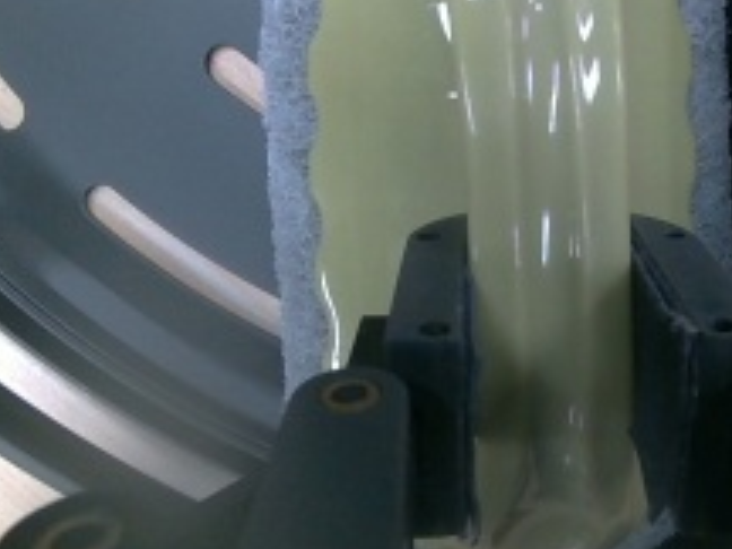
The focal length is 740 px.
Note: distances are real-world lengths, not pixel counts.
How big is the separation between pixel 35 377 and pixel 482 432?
12.5 centimetres

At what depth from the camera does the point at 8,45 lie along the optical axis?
167 millimetres

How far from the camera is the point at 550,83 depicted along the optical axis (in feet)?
0.279

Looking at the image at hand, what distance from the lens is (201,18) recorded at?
15.7cm

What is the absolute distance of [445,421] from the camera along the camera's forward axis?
0.255 feet

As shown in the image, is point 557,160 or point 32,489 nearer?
point 557,160

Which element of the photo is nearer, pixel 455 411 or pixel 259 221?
pixel 455 411

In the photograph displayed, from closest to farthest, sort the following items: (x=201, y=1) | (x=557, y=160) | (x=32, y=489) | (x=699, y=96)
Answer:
1. (x=557, y=160)
2. (x=699, y=96)
3. (x=201, y=1)
4. (x=32, y=489)

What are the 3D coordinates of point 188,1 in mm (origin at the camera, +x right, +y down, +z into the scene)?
(-36, -57, 157)

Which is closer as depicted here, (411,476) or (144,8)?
(411,476)

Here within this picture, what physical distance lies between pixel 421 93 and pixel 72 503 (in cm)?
6.5

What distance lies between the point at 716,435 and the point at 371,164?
0.202ft

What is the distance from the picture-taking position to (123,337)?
17.1cm

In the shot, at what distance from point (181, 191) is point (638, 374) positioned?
110mm

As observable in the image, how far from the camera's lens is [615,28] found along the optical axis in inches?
3.38

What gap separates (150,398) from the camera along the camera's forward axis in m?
0.173

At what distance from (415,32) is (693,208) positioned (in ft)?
0.194

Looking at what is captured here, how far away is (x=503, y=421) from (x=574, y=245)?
23mm

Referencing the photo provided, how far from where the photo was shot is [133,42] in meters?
0.161

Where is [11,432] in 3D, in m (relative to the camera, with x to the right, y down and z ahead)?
(-0.060, 0.027, 0.138)

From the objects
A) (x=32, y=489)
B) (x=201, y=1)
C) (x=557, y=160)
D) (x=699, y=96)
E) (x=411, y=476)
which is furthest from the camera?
(x=32, y=489)

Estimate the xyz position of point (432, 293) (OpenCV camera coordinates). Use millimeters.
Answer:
(8, 2, 83)

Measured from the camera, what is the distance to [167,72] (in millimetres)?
161
